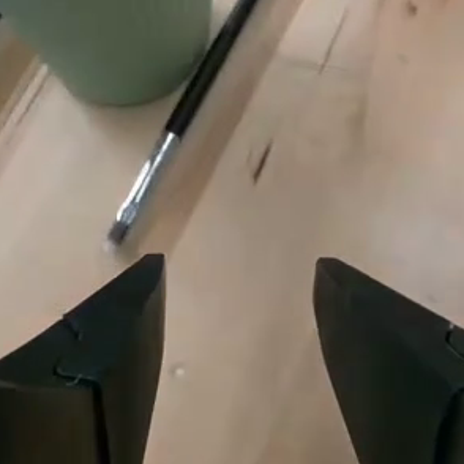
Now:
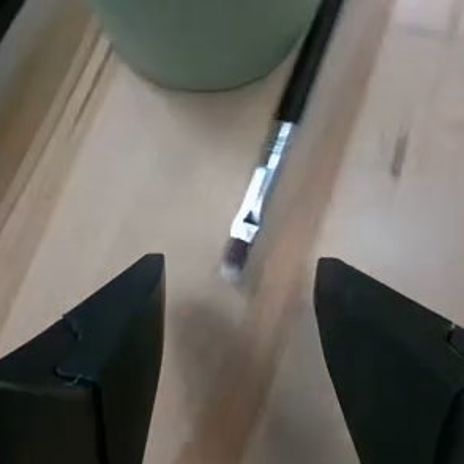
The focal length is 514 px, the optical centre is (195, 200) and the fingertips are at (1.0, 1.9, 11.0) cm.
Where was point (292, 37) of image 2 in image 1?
[190, 64]
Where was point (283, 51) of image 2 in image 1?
[181, 75]
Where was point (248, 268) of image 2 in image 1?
[125, 244]
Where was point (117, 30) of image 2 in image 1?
[48, 58]
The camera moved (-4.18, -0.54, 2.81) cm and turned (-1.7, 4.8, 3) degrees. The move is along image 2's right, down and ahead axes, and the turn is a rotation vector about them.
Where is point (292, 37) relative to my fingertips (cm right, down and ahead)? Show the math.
In image 1: (190, 64)
Lens distortion: small
With the camera's turn undone = (190, 64) rotated by (1.7, -4.8, -3) degrees = (139, 48)
Shift in x = 139 − 292 = -153 px
Pixels from centre = 139 − 195 = -56 px
Depth = (focal length × move right − pixels from centre × move ahead) / shift = (514 × (-4.18) − (-56) × 2.81) / (-153) = (-2148.52 − (-157.36)) / (-153) = -1991.16 / (-153) = 13.0 cm
Right of the camera = (x − centre x) × depth / focal length = (292 − 195) × 13.0 / 514 = 2.5 cm
Down from the camera = (y − centre y) × depth / focal length = (37 − 200) × 13.0 / 514 = -4.1 cm
Offset = (right, down, depth) − fingertips = (2.5, -4.1, 13.0) − (1.0, 1.9, 11.0) = (1.5, -6.0, 2.0) cm
Is that point where the fingertips would close? no
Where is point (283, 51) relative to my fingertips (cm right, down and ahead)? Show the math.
In image 1: (181, 75)
Lens distortion: small
With the camera's turn undone = (181, 75) rotated by (1.7, -4.8, -3) degrees = (130, 60)
Shift in x = 130 − 283 = -153 px
Pixels from centre = 130 − 195 = -65 px
Depth = (focal length × move right − pixels from centre × move ahead) / shift = (514 × (-4.18) − (-65) × 2.81) / (-153) = (-2148.52 − (-182.65)) / (-153) = -1965.87 / (-153) = 12.8 cm
Right of the camera = (x − centre x) × depth / focal length = (283 − 195) × 12.8 / 514 = 2.2 cm
Down from the camera = (y − centre y) × depth / focal length = (51 − 200) × 12.8 / 514 = -3.7 cm
Offset = (right, down, depth) − fingertips = (2.2, -3.7, 12.8) − (1.0, 1.9, 11.0) = (1.2, -5.6, 1.8) cm
Is that point where the fingertips would close? no
